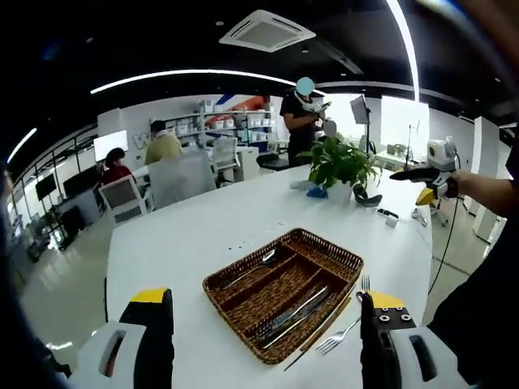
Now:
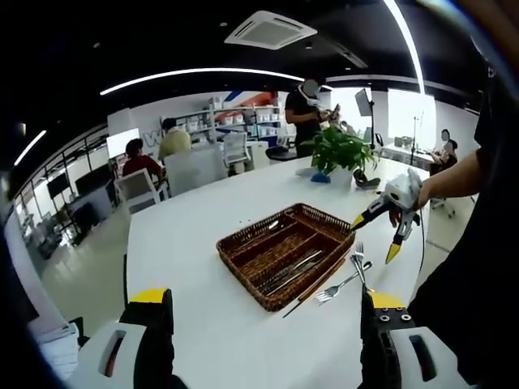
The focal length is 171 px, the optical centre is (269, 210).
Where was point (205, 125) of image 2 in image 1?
[195, 128]
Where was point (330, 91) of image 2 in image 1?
[322, 96]
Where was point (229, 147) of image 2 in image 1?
[218, 152]
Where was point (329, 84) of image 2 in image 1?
[322, 90]
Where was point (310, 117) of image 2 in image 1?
[306, 125]
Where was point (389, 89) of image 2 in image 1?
[383, 96]
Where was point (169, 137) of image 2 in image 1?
[157, 141]
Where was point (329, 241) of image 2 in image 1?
[334, 278]
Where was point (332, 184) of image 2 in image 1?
[329, 200]
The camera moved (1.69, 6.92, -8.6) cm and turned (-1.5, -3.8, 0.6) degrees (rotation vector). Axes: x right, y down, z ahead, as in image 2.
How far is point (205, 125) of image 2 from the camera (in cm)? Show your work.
Same point in image 1: (195, 128)
Lens distortion: too large to triangulate
Estimated depth ≈ 456.9 cm
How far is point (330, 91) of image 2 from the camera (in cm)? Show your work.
Same point in image 1: (322, 96)
Lens distortion: too large to triangulate
Estimated depth ≈ 472.2 cm
